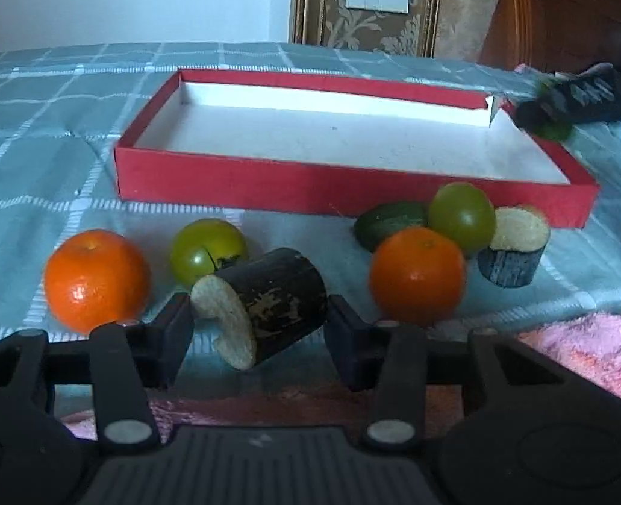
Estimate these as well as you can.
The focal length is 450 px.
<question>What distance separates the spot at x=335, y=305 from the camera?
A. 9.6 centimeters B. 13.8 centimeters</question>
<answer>B</answer>
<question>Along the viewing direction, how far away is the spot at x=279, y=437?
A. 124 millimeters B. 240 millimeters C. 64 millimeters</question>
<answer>C</answer>
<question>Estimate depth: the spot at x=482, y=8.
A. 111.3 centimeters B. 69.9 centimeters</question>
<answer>A</answer>
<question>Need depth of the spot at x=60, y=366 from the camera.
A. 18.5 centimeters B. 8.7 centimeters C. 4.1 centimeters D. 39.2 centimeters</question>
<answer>B</answer>
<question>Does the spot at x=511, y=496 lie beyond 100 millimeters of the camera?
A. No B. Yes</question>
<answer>A</answer>
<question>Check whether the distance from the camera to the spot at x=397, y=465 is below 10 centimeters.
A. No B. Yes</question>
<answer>B</answer>
